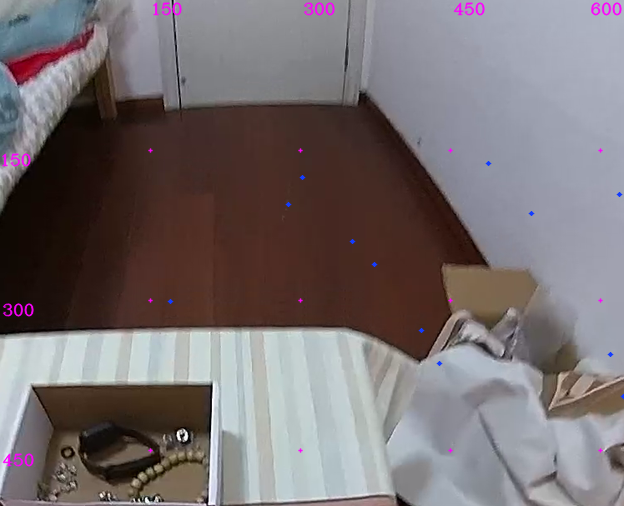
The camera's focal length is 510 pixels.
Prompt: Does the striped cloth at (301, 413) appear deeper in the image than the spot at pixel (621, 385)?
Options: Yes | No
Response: No

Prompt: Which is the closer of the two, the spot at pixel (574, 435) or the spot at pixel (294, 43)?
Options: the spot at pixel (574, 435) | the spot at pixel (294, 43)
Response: the spot at pixel (574, 435)

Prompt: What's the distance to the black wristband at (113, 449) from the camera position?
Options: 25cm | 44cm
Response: 44cm

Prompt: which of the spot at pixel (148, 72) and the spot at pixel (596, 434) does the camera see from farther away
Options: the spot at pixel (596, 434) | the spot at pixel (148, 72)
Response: the spot at pixel (148, 72)

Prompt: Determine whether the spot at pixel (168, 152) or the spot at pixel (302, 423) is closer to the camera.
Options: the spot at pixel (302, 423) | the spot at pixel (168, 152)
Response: the spot at pixel (302, 423)

